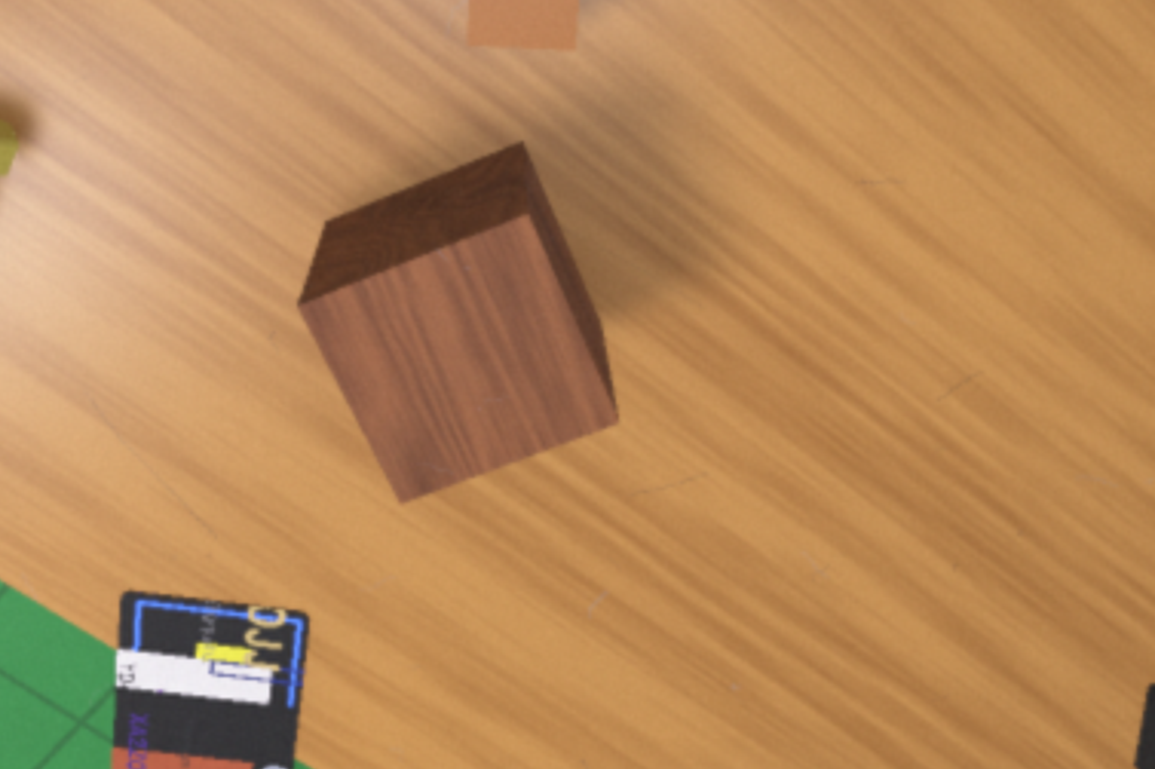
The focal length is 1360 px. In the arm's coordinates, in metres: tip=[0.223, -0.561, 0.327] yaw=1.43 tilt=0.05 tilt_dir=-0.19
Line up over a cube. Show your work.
Cube: at (458, 326)
Going straight down, the gripper lands at: (495, 67)
Error right in the picture: about -0.009 m
Error up in the picture: about -0.045 m
Picture right, in the arm's axes = (cos(yaw), sin(yaw)) = (cos(1.43), sin(1.43)) = (0.140, 0.990)
Picture up, in the arm's axes = (-sin(yaw), cos(yaw)) = (-0.990, 0.140)
Move = error right * picture right + error up * picture up = -0.009 * (0.140, 0.990) + (-0.045) * (-0.990, 0.140) = (0.043, -0.015) m
New position = tip + move = (0.223, -0.561) + (0.043, -0.015) = (0.266, -0.576) m
Length of the move = sqrt(0.043^2 + (-0.015)^2) = 0.046 m
Lined up before the move (within 0.02 m)? 0.046 >= 0.02, so no
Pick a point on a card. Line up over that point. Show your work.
Card: at (206, 715)
Going straight down, the gripper lands at: (495, 67)
Error right in the picture: about -0.088 m
Error up in the picture: about -0.193 m
Picture right, in the arm's axes = (cos(yaw), sin(yaw)) = (cos(1.43), sin(1.43)) = (0.140, 0.990)
Picture up, in the arm's axes = (-sin(yaw), cos(yaw)) = (-0.990, 0.140)
Move = error right * picture right + error up * picture up = -0.088 * (0.140, 0.990) + (-0.193) * (-0.990, 0.140) = (0.179, -0.114) m
New position = tip + move = (0.223, -0.561) + (0.179, -0.114) = (0.402, -0.675) m
Length of the move = sqrt(0.179^2 + (-0.114)^2) = 0.212 m
Lined up before the move (within 0.02 m)? 0.212 >= 0.02, so no
